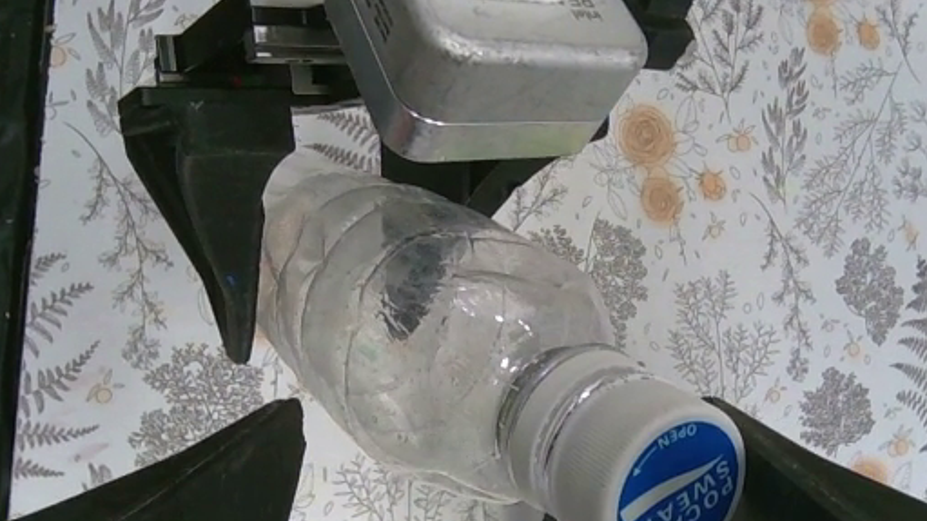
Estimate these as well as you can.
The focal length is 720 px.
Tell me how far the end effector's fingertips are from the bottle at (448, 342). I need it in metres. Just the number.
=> 0.02
